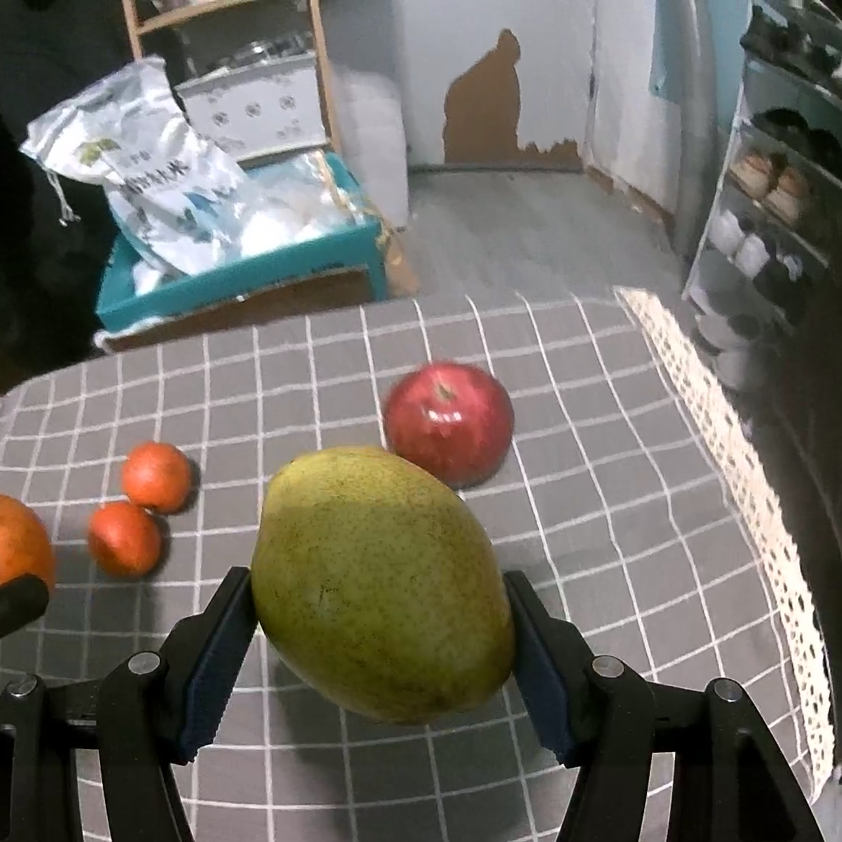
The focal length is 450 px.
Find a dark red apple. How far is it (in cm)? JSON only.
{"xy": [448, 417], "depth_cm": 21.8}
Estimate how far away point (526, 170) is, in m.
1.336
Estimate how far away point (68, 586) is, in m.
0.238
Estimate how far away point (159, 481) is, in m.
0.239
